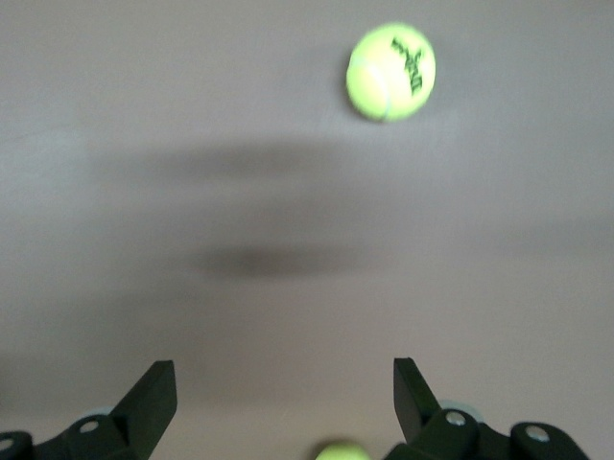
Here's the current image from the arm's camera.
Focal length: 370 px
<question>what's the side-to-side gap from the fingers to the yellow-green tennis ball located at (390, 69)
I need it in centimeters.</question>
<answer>About 7.3 centimeters to the right.</answer>
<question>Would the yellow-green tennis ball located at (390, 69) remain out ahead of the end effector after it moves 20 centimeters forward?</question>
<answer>no</answer>
